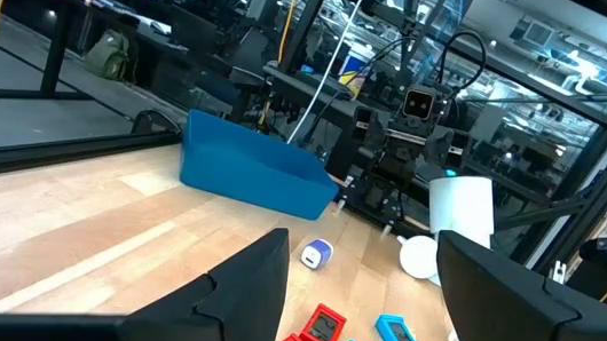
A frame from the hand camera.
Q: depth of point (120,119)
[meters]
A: 3.11 m.
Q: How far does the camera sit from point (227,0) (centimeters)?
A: 358 cm.
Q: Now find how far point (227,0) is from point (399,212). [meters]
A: 3.41 m.
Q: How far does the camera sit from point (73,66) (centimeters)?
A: 385 cm.
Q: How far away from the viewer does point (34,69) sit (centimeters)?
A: 325 cm.
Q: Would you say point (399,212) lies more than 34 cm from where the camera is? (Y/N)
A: Y.
